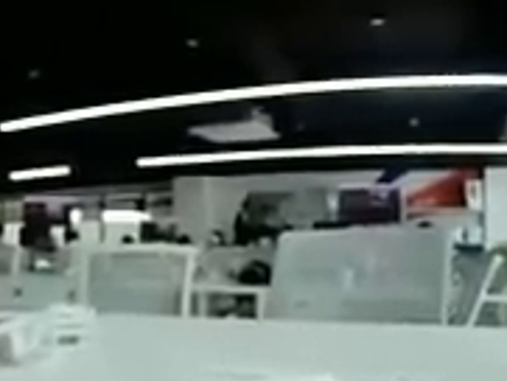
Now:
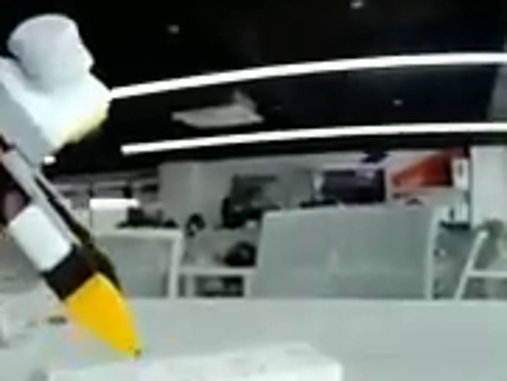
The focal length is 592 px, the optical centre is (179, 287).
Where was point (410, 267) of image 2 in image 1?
[425, 290]
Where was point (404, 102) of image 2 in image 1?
[420, 122]
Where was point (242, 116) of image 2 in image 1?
[259, 132]
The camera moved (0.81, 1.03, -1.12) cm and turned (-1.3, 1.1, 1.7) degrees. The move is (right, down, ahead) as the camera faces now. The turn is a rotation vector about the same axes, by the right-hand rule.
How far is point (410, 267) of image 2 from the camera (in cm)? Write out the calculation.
Same point in image 1: (425, 290)
Lens distortion: too large to triangulate
Depth by eye ≈ 125.1 cm
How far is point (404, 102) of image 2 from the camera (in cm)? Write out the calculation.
Same point in image 1: (420, 122)
Lens distortion: too large to triangulate
Depth by eye ≈ 464.9 cm
